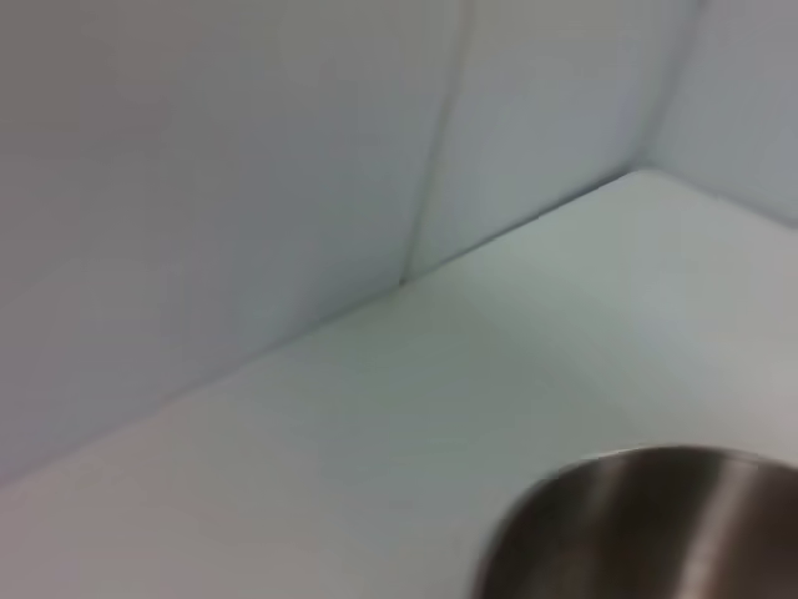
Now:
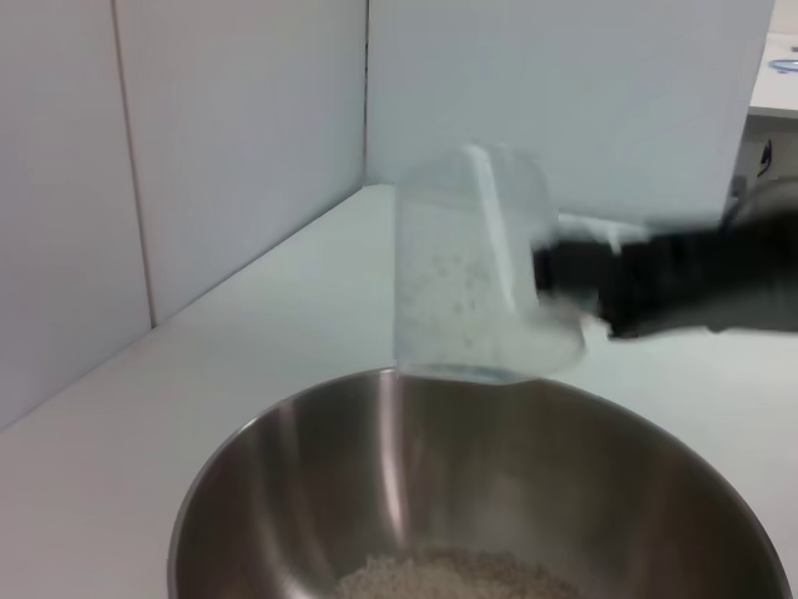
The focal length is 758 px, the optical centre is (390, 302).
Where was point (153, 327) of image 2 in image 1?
[402, 283]
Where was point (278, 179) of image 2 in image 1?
[561, 147]
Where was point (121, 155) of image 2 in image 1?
[433, 98]
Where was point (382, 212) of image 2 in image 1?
[655, 207]
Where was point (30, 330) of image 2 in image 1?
[301, 265]
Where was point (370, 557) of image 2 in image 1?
out of view
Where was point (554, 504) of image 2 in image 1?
out of view
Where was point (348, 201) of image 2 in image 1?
[617, 184]
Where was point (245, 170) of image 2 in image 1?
[535, 133]
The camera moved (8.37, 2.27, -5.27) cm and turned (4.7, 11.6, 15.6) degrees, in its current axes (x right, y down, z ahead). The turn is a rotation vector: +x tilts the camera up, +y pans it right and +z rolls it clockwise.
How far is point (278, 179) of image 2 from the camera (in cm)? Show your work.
Same point in image 1: (561, 147)
Lens distortion: small
Corrected for the turn = (561, 147) rotated by (-4.7, -11.6, -15.6) degrees = (367, 194)
Parallax in x = 367 - 278 = 89 px
Pixels from centre = 367 - 390 = -23 px
Depth = (focal length · move right - pixels from centre · move ahead) / parallax = (758 · 8.37 - (-23) · (-5.27)) / 89 = (6344.46 - 121.21) / 89 = 6223.25 / 89 = 69.9 cm
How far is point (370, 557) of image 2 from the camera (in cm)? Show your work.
Same point in image 1: out of view, so can't triangulate
Depth ≈ 37.9 cm
